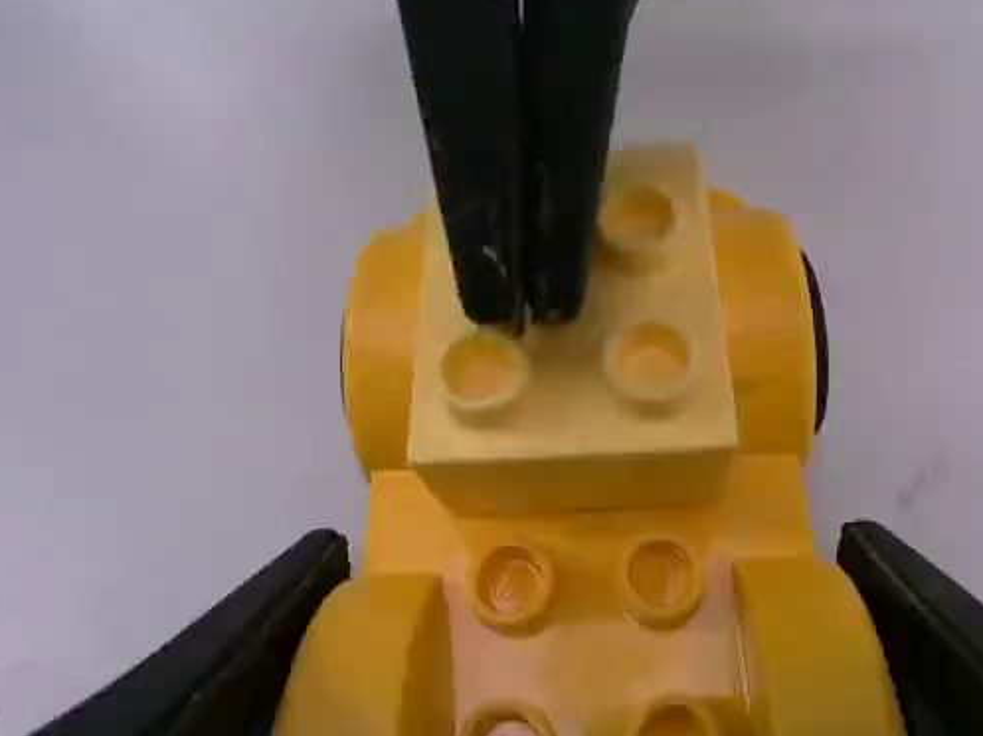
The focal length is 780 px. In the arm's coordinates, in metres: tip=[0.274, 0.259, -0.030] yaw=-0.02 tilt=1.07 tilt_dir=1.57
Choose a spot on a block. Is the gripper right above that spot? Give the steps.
Block: at (606, 410)
Where the gripper would land: (599, 570)
Offset right in the image ≈ 0.002 m
Offset up in the image ≈ 0.007 m
Image right, in the arm's axes = (cos(yaw), sin(yaw)) = (cos(-0.02), sin(-0.02)) = (1.000, -0.020)
Image up, in the arm's axes = (-sin(yaw), cos(yaw)) = (0.020, 1.000)
Move = offset right × image right + offset up × image up = 0.002 × (1.000, -0.020) + 0.007 × (0.020, 1.000) = (0.002, 0.007) m
New position = tip + move = (0.274, 0.259) + (0.002, 0.007) = (0.276, 0.266) m
Length of the move = √(0.002² + 0.007²) = 0.007 m
Lined up (within 0.02 m)? 0.007 < 0.02, so yes
